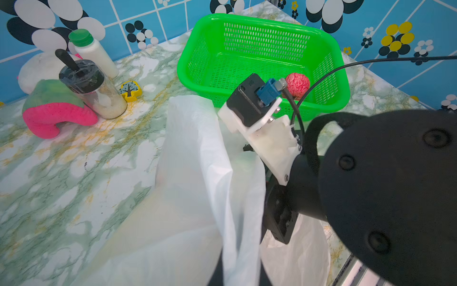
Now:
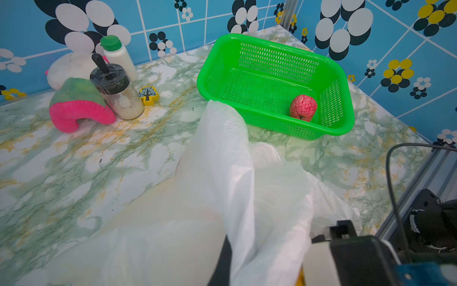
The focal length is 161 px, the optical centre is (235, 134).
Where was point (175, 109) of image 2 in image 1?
[160, 102]
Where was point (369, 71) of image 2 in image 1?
[366, 40]
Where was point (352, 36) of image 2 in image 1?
[345, 4]
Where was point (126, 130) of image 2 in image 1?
[110, 130]
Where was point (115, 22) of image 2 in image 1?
[84, 15]
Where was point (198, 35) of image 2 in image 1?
[179, 21]
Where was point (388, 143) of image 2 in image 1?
hidden
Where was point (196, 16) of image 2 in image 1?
[173, 0]
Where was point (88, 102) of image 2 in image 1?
[63, 104]
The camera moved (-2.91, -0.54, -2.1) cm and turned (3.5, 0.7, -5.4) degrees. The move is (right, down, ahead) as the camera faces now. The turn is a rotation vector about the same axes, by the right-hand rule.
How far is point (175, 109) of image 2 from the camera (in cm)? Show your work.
Match in image 1: (160, 102)
Lens distortion: small
With the camera's turn undone = (160, 102) rotated by (-3.5, -0.7, 5.4) degrees = (161, 105)
Parallax in x = 161 - 175 = -14 px
Pixels from centre = 161 - 235 = -74 px
Depth = (focal length × move right - pixels from centre × move ahead) / parallax = (161 × (-2.91) - (-74) × (-2.1)) / (-14) = (-468.51 - 155.4) / (-14) = -623.91 / (-14) = 44.6 cm
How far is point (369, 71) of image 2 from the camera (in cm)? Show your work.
Match in image 1: (366, 40)
Lens distortion: small, but non-square pixels can throw off triangulation
Estimated depth ≈ 58.8 cm
